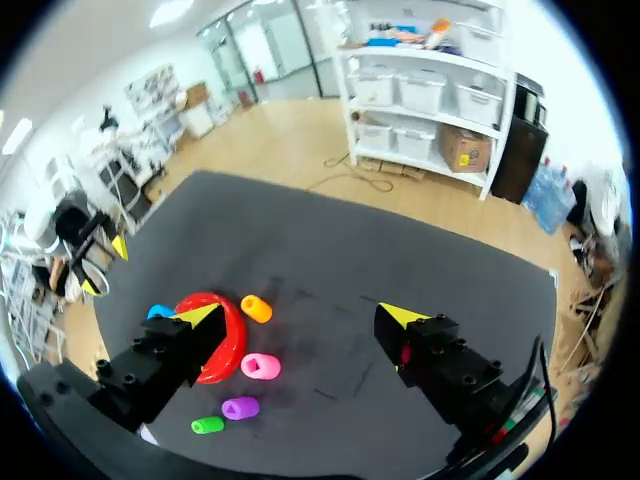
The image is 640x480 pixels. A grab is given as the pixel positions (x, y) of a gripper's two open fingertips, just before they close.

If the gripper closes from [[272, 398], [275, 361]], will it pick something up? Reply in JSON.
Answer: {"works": false, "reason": "finger_hits_object"}

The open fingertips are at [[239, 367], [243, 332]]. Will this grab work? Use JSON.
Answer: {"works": false, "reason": "misses"}

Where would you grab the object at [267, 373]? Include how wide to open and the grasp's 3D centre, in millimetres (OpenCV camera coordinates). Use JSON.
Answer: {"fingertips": [[262, 384], [264, 348]], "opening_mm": 56, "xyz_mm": [-62, 188, 252]}

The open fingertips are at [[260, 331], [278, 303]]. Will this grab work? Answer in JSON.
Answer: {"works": false, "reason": "slips"}

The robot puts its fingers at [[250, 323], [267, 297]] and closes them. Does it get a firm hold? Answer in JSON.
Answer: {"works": true}

